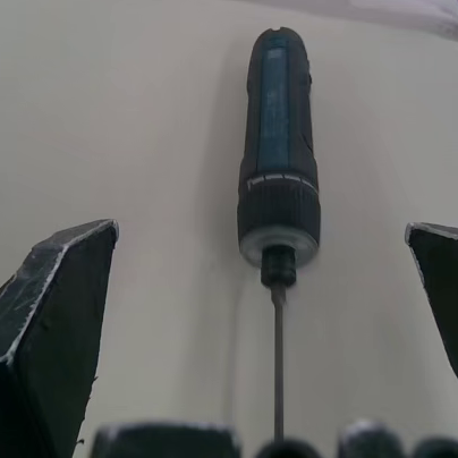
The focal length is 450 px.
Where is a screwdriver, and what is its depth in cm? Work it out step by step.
Location: (278, 208)
Edges: (238, 234), (319, 234)
Span in pixels = 319 - 238 = 81 px
Physical span: about 3.2 cm
Distance = focal length * physical span / span in pixels = 450 * 3.2 / 81 = 17.8 cm
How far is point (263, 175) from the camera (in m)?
0.192
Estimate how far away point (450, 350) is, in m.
0.087
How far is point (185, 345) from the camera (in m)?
0.175
